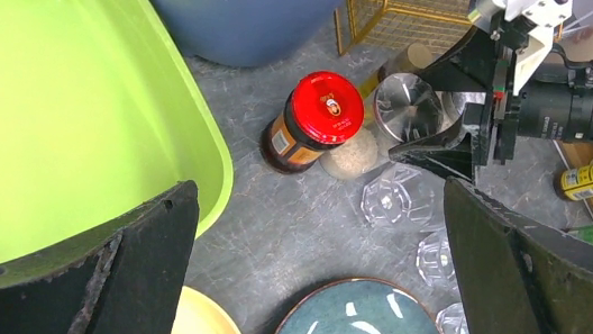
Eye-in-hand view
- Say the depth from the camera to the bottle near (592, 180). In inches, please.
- 23.0in
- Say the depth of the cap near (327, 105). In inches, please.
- 15.0in
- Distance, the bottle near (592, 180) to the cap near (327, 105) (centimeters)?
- 41.8cm
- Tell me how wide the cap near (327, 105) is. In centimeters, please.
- 6.5cm
